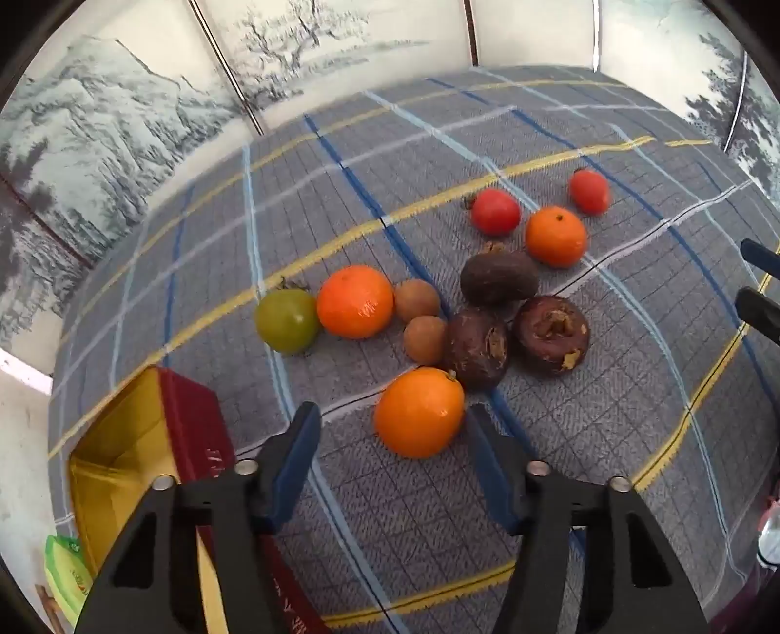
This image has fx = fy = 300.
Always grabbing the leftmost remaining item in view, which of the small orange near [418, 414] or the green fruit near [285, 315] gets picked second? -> the small orange
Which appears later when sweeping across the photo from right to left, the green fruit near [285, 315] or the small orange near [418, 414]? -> the green fruit
